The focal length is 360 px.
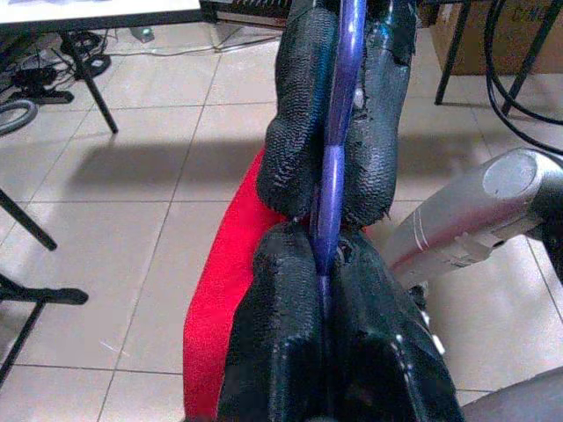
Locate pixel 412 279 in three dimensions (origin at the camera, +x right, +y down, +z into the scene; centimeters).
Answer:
(19.1, 9.9, 53.4)

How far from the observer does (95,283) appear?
1.003 m

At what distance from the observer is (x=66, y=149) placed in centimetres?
134.1

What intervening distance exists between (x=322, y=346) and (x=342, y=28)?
6.3 centimetres

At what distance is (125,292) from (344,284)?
3.416ft

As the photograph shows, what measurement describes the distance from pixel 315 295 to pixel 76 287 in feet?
3.680

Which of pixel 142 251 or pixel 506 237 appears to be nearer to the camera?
pixel 506 237

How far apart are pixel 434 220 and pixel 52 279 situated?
1.042 meters

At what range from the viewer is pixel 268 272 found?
6.8cm

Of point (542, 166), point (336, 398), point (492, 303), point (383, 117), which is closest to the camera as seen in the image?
point (336, 398)

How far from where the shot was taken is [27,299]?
974 millimetres

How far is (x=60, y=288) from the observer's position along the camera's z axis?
0.981 meters

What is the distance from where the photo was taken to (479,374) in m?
0.785

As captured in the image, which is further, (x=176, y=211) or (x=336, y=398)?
(x=176, y=211)

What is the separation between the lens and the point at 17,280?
1.026m

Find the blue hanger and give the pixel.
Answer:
(332, 167)

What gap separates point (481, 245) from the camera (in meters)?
0.418

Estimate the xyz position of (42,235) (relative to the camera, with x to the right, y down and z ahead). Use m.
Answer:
(-0.703, 0.063, 1.036)
